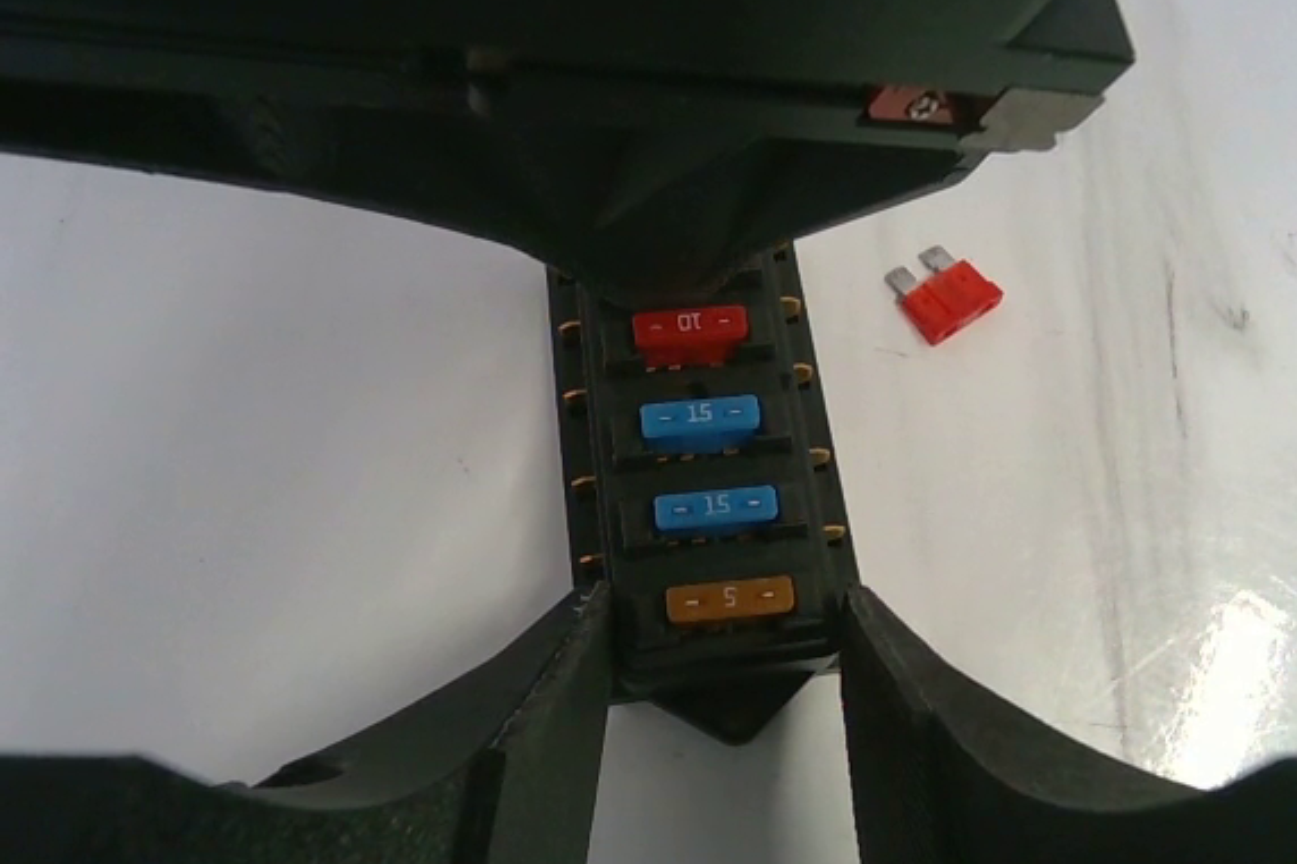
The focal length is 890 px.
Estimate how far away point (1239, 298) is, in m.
0.194
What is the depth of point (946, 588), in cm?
17.2
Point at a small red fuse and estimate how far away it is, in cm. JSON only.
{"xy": [955, 295], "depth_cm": 18.7}
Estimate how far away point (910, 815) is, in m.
0.090
